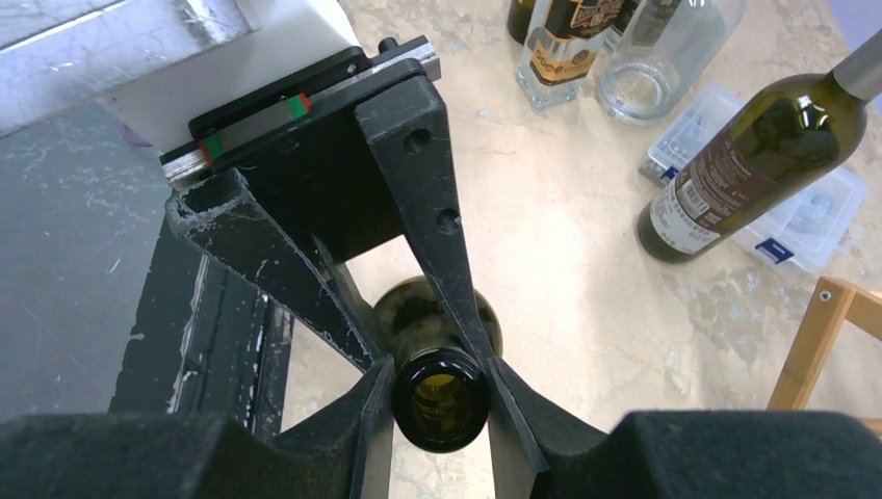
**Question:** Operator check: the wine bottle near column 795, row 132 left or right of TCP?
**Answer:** Right

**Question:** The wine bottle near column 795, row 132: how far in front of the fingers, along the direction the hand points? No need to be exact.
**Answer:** About 7 inches

